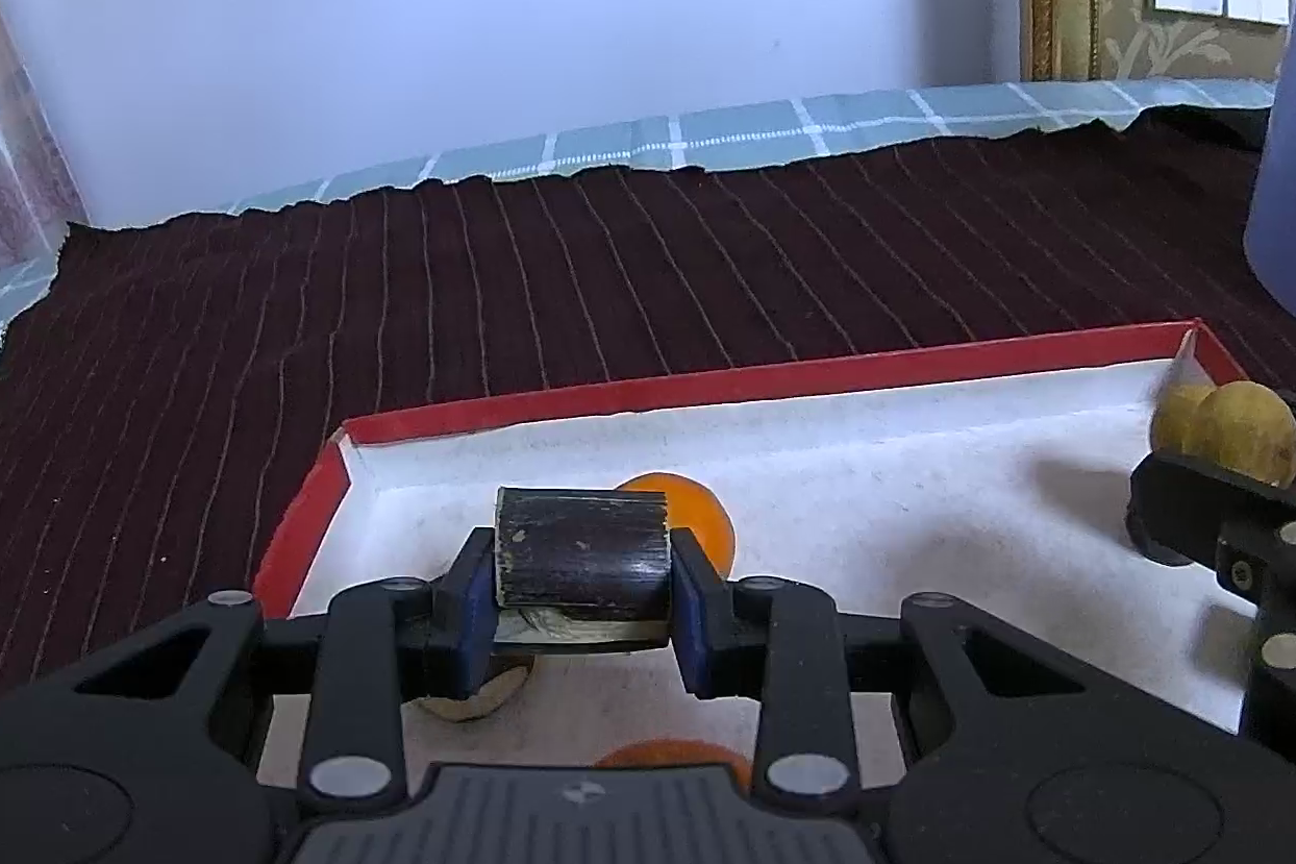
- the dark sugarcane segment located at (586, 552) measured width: 0.030 meters
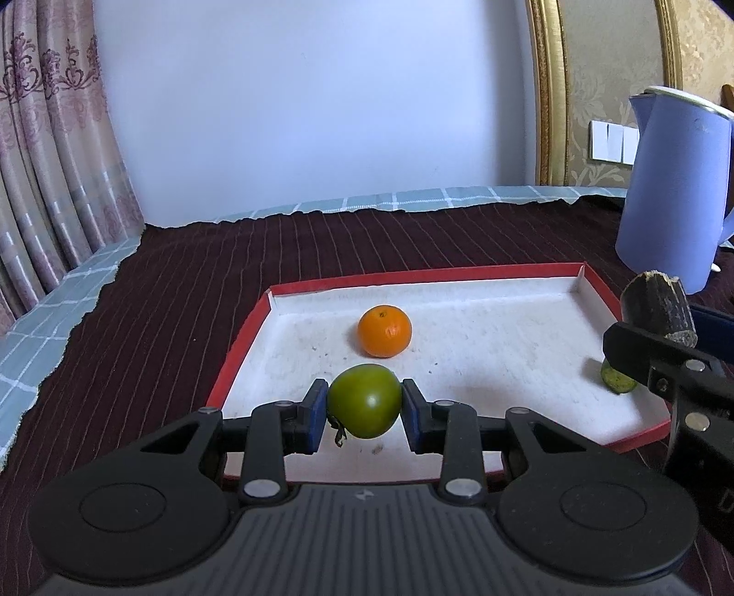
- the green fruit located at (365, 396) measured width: 0.030 meters
